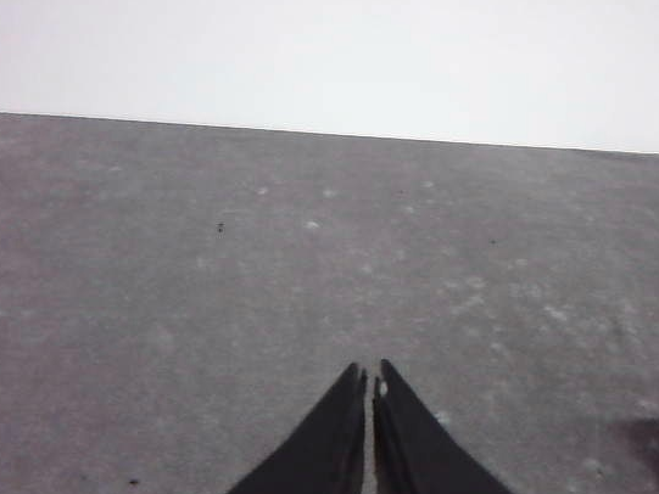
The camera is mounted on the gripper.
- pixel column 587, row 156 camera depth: 72.1 centimeters
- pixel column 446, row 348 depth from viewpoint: 34.8 centimeters
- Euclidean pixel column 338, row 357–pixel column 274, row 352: 3.8 centimeters
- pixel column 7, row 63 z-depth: 67.5 centimeters
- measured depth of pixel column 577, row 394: 31.6 centimeters
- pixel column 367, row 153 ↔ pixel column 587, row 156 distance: 30.4 centimeters
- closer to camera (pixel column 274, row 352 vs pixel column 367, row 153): pixel column 274, row 352
